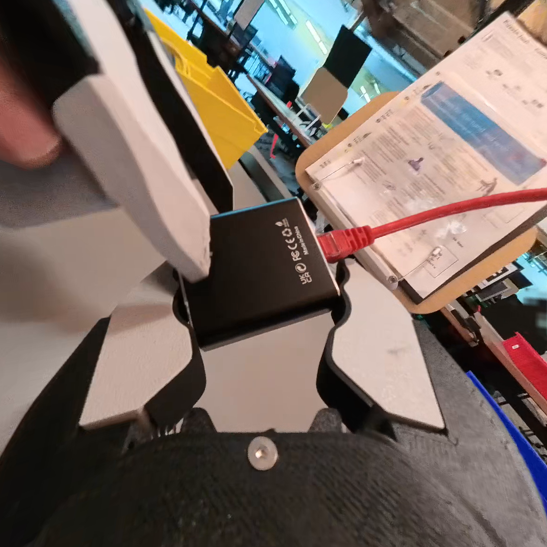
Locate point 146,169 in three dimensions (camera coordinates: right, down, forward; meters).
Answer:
(-0.033, -0.027, 0.064)

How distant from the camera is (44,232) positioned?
0.182 m

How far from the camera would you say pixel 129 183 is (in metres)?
0.064

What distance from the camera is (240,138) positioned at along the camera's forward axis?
43.8cm

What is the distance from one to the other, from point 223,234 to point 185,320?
38 millimetres

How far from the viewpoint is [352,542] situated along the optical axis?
0.040 meters

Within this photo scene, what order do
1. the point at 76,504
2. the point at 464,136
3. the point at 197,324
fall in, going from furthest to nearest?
the point at 464,136 → the point at 197,324 → the point at 76,504

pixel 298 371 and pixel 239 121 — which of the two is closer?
pixel 298 371

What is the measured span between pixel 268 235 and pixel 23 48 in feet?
0.265

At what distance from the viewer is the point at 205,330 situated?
8.9 cm

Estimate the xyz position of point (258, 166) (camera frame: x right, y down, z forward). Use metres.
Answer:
(-0.044, -0.272, 0.651)

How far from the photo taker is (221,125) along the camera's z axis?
1.307 feet

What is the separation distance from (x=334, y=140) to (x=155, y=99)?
0.403m

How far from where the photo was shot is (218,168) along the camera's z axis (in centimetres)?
13.7

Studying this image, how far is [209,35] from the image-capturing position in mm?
2799

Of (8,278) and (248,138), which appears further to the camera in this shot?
(248,138)

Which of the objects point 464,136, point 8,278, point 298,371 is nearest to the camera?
point 8,278

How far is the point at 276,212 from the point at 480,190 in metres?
0.447

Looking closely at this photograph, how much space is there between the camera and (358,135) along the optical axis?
448 millimetres

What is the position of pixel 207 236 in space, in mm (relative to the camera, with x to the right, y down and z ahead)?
(-23, -12, 84)

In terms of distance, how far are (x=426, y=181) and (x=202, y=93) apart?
0.362 metres

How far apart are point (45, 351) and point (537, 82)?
0.726 metres

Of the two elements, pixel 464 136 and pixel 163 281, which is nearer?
pixel 163 281
